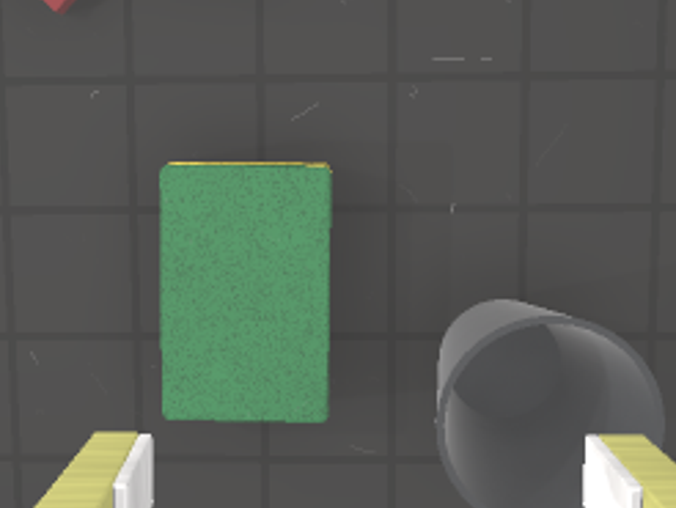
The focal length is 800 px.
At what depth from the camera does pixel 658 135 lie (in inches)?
14.06

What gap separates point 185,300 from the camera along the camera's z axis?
1.108ft

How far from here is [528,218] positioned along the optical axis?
36.3cm

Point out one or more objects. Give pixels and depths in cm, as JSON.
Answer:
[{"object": "cup", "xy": [534, 410], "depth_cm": 37.2}, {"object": "sponge", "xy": [245, 292], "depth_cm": 33.8}]

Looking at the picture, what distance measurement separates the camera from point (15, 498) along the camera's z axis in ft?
1.250
